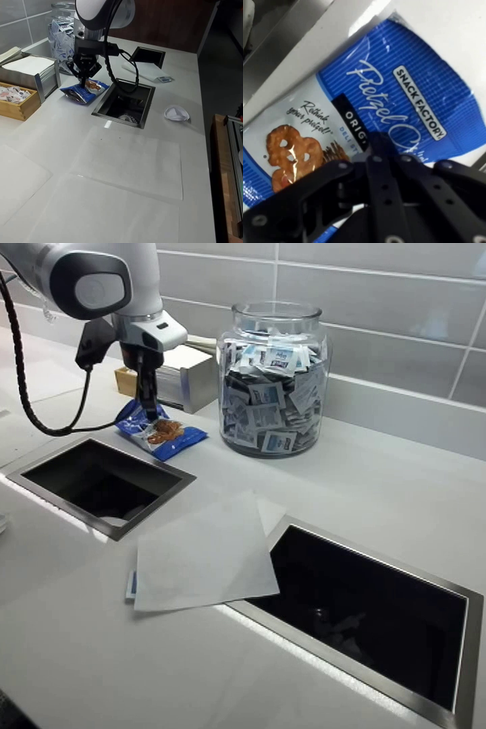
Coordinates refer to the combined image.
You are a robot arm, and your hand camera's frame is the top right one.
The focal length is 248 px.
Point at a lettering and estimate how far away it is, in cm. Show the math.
Pixel: (419, 103)
Edge pixels: (396, 67), (441, 138)
Size in the image = √((441 − 396)² + (138 − 67)²) = 84 px
Real size ≈ 5.6 cm
Distance = focal length × real size / size in the image = 248 × 5.6 / 84 = 16.5 cm
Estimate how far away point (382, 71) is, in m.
0.160
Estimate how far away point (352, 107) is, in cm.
16.8
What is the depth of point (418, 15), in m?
0.180
